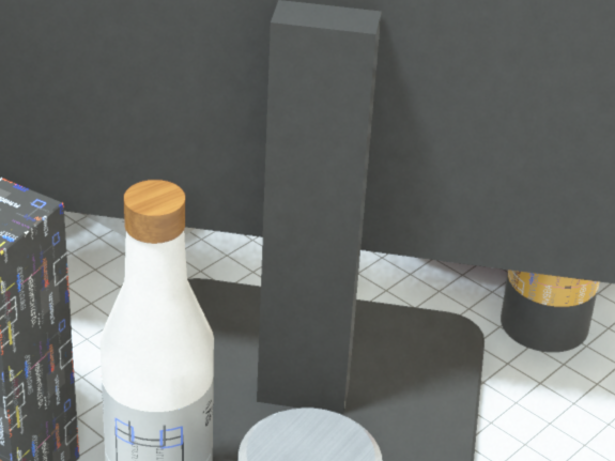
How far away from the viewer does the monitor at (331, 137) sit? Answer in a sentence.
The camera is 31.9 inches from the monitor at (331, 137).
Checking: how far is the bottle at (157, 356) from my camera right now? Tell me briefly.
Somewhere near 29.8 inches.
Is the point at (494, 279) nearer to the camera than the point at (165, 66), or the other way round? Answer in a sentence.
The point at (165, 66) is closer to the camera.
The point at (425, 97) is how far from the camera? Answer in a sentence.
I'd say 32.2 inches.
how much behind the point at (191, 295) is the point at (396, 260)
Tell me briefly.
12.2 inches.
How far is the point at (364, 362) from where the picture was taken? Answer in a sentence.
The point at (364, 362) sits about 38.2 inches away.
